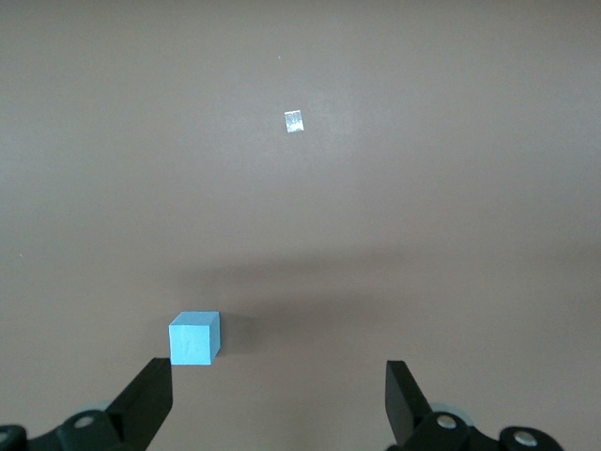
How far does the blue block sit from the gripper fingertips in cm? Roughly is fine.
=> The blue block is located 40 cm from the end effector's fingertips.
